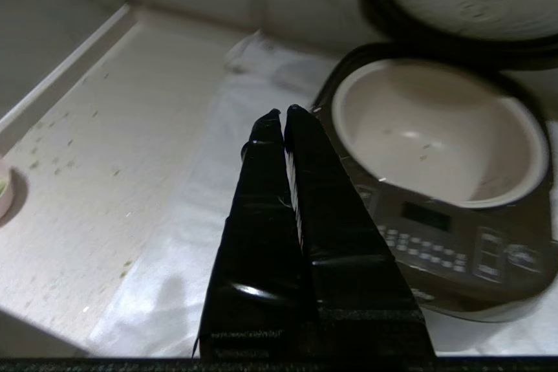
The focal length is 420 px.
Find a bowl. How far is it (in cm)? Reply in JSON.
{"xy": [441, 134], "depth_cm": 62.6}
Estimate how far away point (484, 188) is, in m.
0.549
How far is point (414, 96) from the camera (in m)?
0.625
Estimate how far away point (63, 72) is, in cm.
73.5
